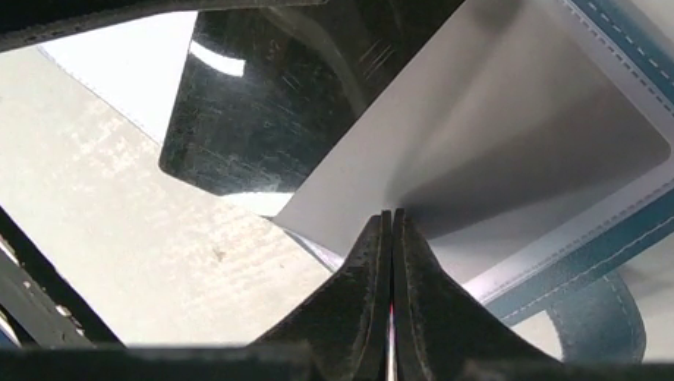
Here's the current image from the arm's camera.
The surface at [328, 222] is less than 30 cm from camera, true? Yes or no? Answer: yes
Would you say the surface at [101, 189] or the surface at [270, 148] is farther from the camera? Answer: the surface at [101, 189]
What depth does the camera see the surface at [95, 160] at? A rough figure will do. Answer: ~20 cm
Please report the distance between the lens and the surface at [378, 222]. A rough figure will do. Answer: ~14 cm
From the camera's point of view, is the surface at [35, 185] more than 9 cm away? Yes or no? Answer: yes
